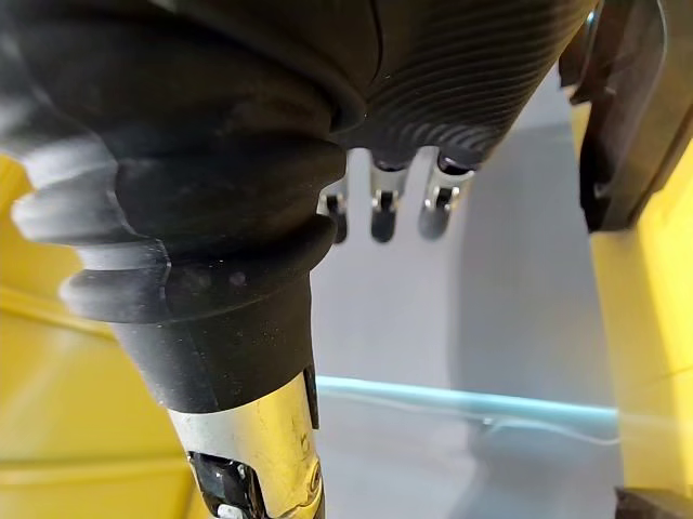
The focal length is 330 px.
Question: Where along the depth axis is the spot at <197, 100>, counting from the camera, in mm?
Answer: 50

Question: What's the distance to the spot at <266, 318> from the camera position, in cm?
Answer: 6.9

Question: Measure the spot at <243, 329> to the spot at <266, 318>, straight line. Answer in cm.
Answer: 0.5

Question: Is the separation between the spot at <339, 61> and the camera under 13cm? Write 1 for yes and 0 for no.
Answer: 1

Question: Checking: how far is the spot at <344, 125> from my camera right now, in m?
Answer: 0.076

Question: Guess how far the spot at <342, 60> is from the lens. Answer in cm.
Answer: 6.3

